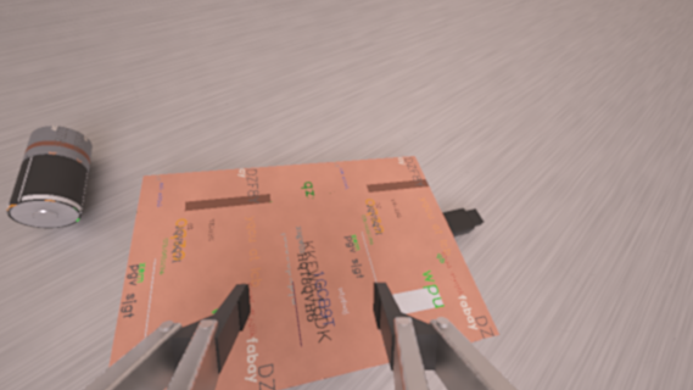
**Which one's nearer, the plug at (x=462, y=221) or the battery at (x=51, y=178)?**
battery

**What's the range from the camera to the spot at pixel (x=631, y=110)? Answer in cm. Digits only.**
39.3

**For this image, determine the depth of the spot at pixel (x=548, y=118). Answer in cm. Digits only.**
35.0

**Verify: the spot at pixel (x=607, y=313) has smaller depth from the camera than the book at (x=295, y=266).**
no

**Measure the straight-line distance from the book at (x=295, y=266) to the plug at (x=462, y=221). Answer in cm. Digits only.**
13.3

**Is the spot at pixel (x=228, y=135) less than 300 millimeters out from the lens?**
yes

